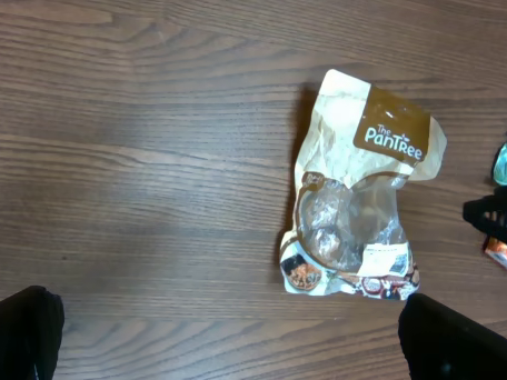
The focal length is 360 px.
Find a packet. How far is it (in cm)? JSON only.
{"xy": [373, 148], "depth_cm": 32.7}
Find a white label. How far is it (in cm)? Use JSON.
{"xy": [385, 258], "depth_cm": 34.6}
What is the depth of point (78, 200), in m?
0.32
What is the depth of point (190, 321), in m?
0.35
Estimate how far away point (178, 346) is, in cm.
34.4
